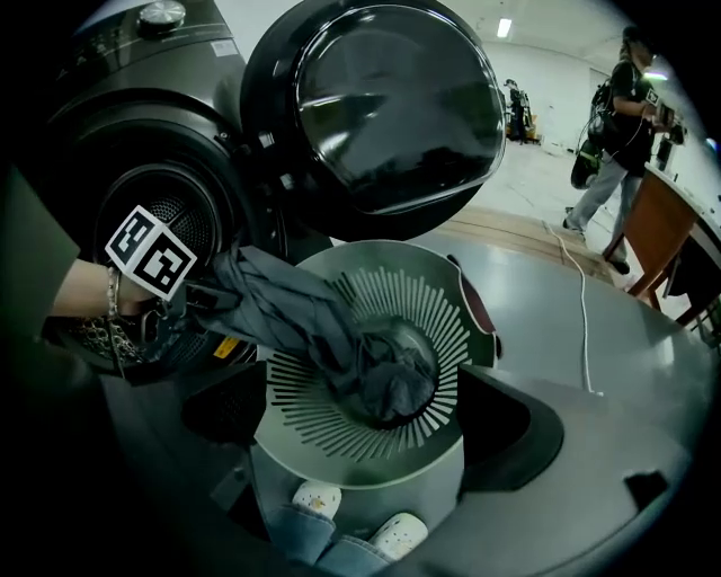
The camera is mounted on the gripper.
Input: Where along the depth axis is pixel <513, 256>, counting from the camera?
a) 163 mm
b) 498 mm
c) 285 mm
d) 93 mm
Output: b) 498 mm
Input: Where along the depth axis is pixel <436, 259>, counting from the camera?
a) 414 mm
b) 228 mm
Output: b) 228 mm
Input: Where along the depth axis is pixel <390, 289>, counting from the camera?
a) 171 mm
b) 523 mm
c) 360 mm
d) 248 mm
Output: c) 360 mm
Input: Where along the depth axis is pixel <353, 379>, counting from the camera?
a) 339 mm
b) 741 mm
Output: a) 339 mm
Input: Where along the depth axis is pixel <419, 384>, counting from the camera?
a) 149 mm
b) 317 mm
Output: b) 317 mm
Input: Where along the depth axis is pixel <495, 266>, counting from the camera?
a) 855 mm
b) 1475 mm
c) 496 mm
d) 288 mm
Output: c) 496 mm
